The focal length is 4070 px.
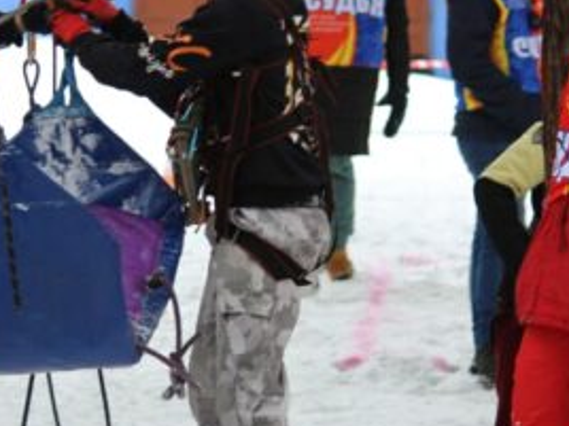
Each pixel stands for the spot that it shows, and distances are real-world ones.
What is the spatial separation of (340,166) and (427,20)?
1896 centimetres

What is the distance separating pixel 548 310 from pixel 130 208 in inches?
41.4

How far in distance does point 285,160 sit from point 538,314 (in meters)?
0.74

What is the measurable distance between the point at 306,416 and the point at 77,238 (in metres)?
7.14

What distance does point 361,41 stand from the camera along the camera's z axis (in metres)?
18.9

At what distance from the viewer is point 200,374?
9671mm

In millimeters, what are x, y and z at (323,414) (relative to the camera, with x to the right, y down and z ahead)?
(153, 784, 15826)

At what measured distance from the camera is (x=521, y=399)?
925 centimetres

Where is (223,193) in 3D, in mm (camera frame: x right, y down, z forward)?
(-139, -44, 9332)

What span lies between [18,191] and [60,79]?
0.73 metres

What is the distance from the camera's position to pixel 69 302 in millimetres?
8606

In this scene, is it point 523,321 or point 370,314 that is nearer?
point 523,321

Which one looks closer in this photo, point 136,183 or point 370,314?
point 136,183

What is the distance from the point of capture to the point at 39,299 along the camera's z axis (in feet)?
28.2

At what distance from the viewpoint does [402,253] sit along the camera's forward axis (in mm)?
23117

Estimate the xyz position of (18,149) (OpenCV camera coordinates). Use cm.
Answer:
(-58, -14, 889)

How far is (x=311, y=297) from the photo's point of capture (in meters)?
20.2

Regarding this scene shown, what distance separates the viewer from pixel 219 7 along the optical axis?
908 centimetres

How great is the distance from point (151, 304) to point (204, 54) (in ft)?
2.39

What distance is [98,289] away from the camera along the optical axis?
8637 millimetres
